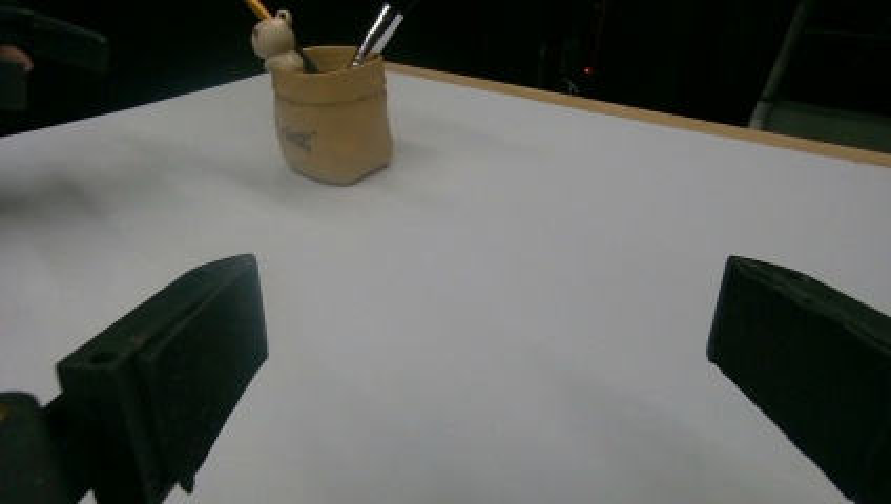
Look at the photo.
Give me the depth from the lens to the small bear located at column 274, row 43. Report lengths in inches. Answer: 11.3 in
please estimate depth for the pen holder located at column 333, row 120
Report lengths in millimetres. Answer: 292 mm
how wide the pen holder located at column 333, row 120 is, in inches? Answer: 3.0 in
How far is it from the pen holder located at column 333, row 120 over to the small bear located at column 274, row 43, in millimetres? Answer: 60 mm
